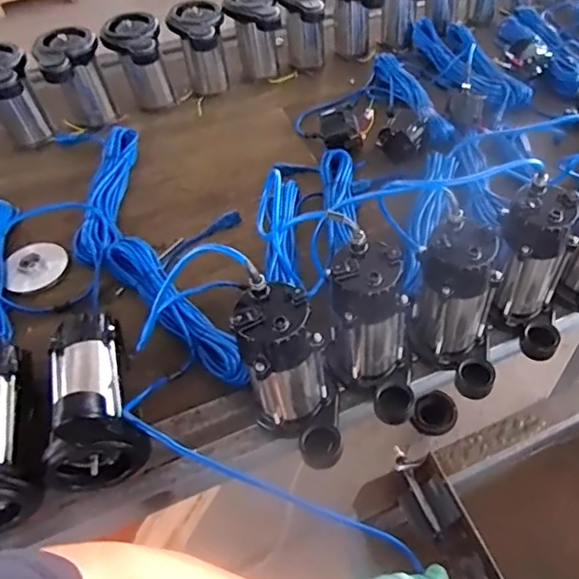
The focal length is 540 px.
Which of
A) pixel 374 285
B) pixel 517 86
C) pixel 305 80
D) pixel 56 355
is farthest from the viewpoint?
pixel 305 80

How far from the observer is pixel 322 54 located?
1.38 metres

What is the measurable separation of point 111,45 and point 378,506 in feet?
3.66

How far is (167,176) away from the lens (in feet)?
3.91

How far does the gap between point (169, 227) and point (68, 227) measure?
18.6cm

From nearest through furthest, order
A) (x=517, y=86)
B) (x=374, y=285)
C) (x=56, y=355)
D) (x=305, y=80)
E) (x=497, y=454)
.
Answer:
(x=374, y=285) < (x=497, y=454) < (x=56, y=355) < (x=517, y=86) < (x=305, y=80)

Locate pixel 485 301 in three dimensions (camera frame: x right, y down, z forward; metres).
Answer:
(0.272, 0.016, 0.716)

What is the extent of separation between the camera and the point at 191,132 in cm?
129.0

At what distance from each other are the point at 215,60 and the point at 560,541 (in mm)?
1290

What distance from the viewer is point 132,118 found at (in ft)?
4.35

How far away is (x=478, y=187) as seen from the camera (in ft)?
3.14

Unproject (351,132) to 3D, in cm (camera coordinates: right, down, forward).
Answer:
(13.5, -32.9, 111.8)

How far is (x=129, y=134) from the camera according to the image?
1.20 metres

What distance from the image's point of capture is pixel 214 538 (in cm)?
150.3

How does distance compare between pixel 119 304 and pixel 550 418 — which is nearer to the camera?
pixel 550 418

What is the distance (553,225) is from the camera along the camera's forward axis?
2.172ft

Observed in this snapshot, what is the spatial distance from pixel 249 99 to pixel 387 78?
33.9 cm

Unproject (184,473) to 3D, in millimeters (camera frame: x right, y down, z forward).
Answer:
(-136, 248, 765)

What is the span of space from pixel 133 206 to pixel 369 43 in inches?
31.38

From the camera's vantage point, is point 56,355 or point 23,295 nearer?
point 56,355

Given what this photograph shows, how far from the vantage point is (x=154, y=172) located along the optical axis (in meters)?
1.21

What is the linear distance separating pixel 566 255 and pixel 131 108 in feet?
3.40

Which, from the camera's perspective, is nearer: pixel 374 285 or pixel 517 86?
pixel 374 285
